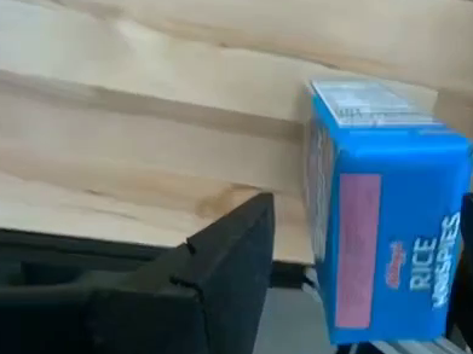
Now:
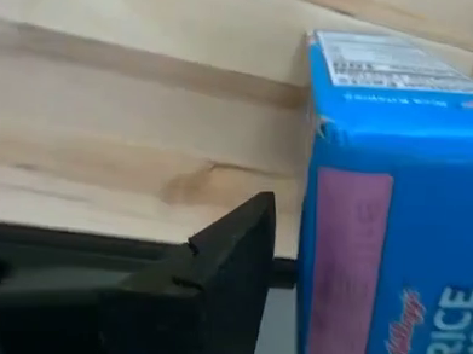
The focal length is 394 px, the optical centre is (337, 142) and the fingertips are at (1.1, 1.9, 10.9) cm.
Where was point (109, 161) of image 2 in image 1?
[155, 186]
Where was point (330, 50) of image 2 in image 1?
[328, 99]
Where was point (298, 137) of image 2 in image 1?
[298, 161]
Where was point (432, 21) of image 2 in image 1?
[400, 68]
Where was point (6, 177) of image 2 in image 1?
[78, 200]
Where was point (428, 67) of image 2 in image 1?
[396, 106]
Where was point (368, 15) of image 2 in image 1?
[350, 66]
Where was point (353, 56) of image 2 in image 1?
[345, 102]
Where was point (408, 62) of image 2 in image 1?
[382, 104]
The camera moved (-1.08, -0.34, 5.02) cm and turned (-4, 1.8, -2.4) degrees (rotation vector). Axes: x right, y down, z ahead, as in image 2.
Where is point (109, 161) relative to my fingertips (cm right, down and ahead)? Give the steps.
Match in image 1: (155, 186)
Lens distortion: small
Without the rotation = (155, 186) rotated by (4, -1.8, 2.4) degrees = (140, 151)
Parallax in x = 140 - 109 = 31 px
Pixels from centre = 140 - 337 = -197 px
Depth = (focal length * move right - pixels from centre * move ahead) / parallax = (394 * (-1.08) - (-197) * 5.02) / 31 = (-425.52 - (-988.94)) / 31 = 563.42 / 31 = 18.2 cm
Right of the camera = (x - centre x) * depth / focal length = (109 - 337) * 18.2 / 394 = -10.5 cm
Down from the camera = (y - centre y) * depth / focal length = (161 - 142) * 18.2 / 394 = 0.9 cm
From the fingertips = (right, down, depth) - fingertips = (-10.5, 0.9, 18.2) - (1.1, 1.9, 10.9) = (-11.6, -1.0, 7.3) cm
If I closed now, would that point be between the fingertips? no
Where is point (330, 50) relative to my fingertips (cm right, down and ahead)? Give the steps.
Match in image 1: (328, 99)
Lens distortion: small
Without the rotation = (328, 99) rotated by (4, -1.8, 2.4) degrees = (318, 70)
Parallax in y = 70 - 50 = 20 px
Pixels from centre = 70 - 142 = -72 px
Depth = (focal length * move down - pixels from centre * move ahead) / parallax = (394 * (-0.34) - (-72) * 5.02) / 20 = (-133.96 - (-361.44)) / 20 = 227.48 / 20 = 11.4 cm
Right of the camera = (x - centre x) * depth / focal length = (330 - 337) * 11.4 / 394 = -0.2 cm
Down from the camera = (y - centre y) * depth / focal length = (50 - 142) * 11.4 / 394 = -2.7 cm
From the fingertips = (right, down, depth) - fingertips = (-0.2, -2.7, 11.4) - (1.1, 1.9, 10.9) = (-1.3, -4.6, 0.5) cm
If I closed now, would that point be between the fingertips? no
